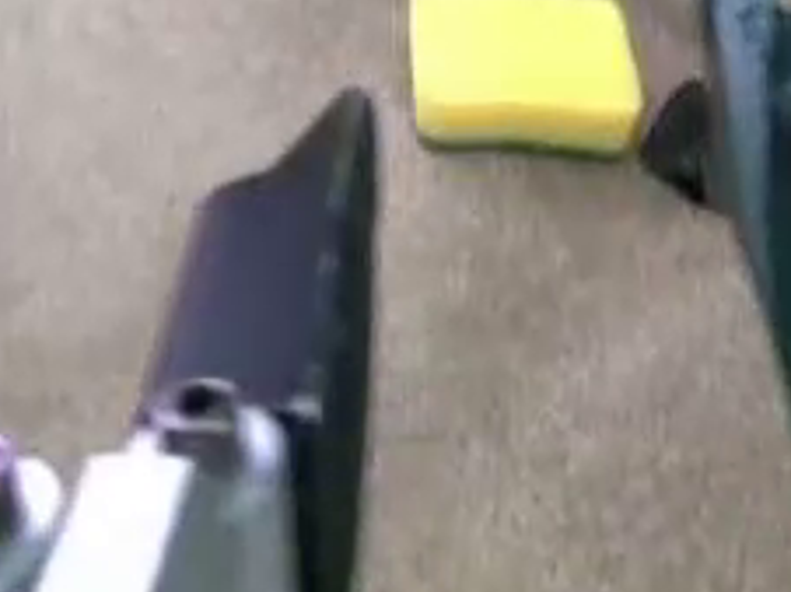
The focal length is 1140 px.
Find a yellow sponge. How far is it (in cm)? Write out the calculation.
Position in the image: (526, 68)
Endpoints: (411, 62), (635, 74)
Size in the image = √((635 - 411)² + (74 - 62)²) = 224 px
True size ≈ 11.2 cm
Distance from the camera = focal length · true size / size in the image = 1140 · 11.2 / 224 = 57.0 cm
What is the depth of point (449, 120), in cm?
55.1
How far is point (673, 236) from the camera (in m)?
0.553
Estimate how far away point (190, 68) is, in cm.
56.4
